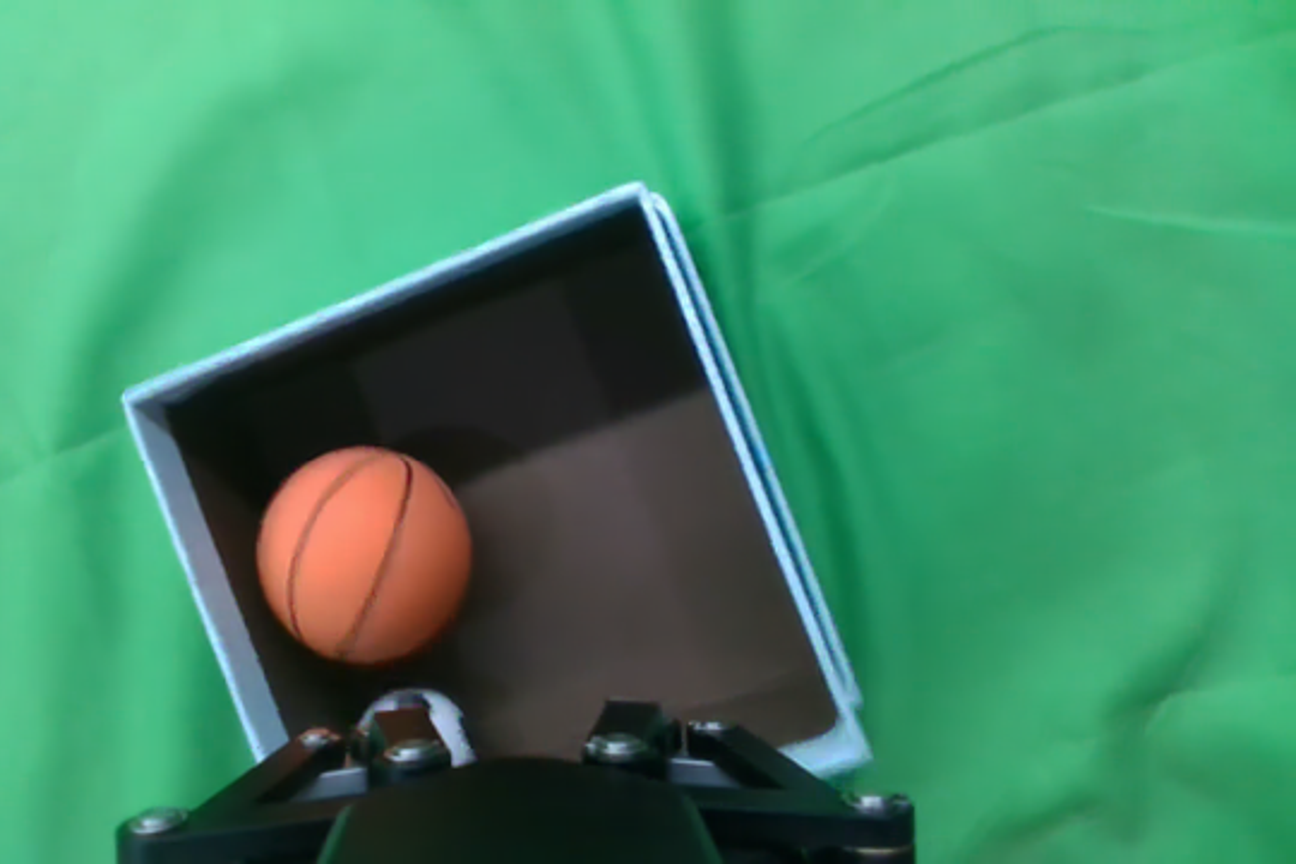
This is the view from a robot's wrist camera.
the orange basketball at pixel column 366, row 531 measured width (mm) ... 58
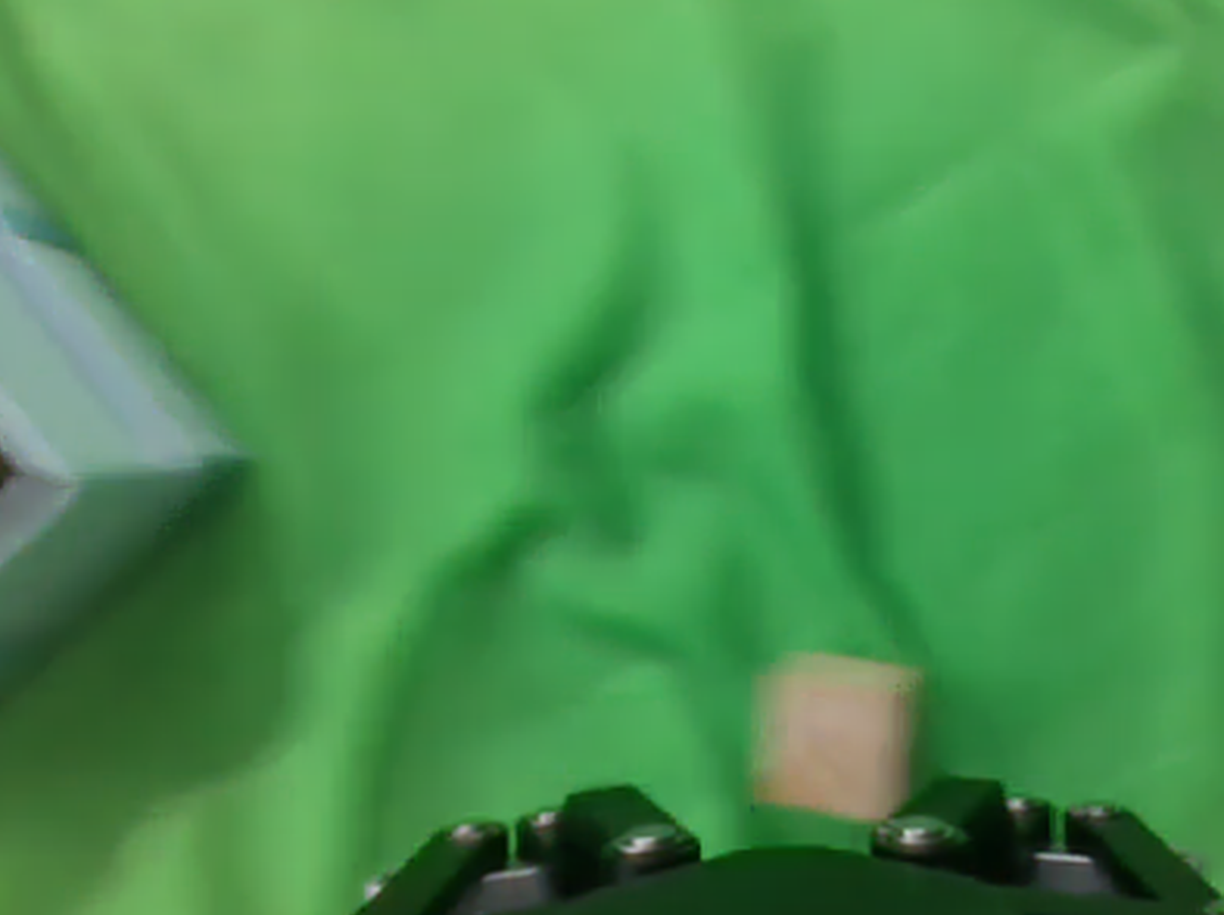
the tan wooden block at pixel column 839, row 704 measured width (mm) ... 35
